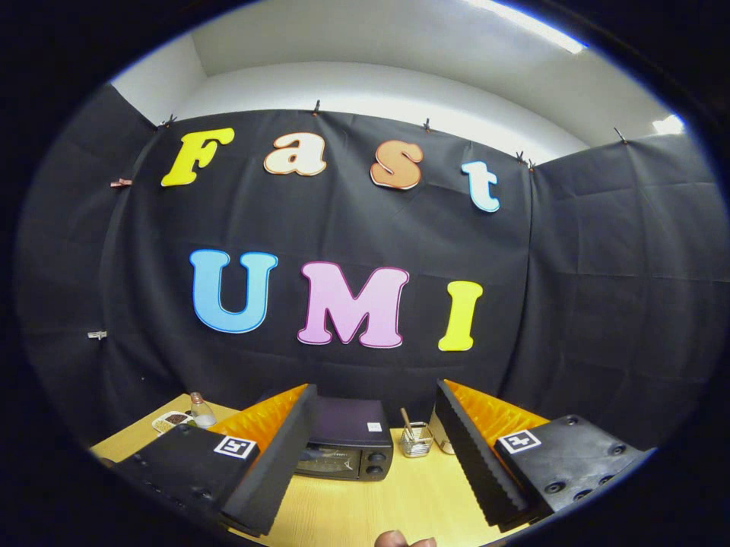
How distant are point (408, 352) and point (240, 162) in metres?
0.959

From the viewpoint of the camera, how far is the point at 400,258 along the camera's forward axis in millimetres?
772

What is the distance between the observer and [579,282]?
657 millimetres

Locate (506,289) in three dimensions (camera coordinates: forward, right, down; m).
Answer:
(0.833, 0.546, 0.071)

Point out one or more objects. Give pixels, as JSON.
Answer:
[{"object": "bright strip light", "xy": [530, 23]}, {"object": "small wire basket", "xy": [416, 441]}, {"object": "small clear bottle", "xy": [201, 411]}, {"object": "white ceiling", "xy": [417, 46]}, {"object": "pale wooden table", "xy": [408, 501]}, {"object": "small black toaster oven", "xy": [347, 448]}]

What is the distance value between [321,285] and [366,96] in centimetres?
101.6

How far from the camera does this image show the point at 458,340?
0.783 m

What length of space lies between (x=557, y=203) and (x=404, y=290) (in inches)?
32.43

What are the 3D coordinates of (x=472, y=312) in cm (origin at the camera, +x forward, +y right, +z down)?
(79.8, 37.9, 15.9)

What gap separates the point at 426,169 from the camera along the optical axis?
816 mm

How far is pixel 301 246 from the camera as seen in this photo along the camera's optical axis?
0.732 metres

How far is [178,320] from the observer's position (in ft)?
2.109

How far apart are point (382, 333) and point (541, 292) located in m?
0.686

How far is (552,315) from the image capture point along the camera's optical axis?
29.94 inches

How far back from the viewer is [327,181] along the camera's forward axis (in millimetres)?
751
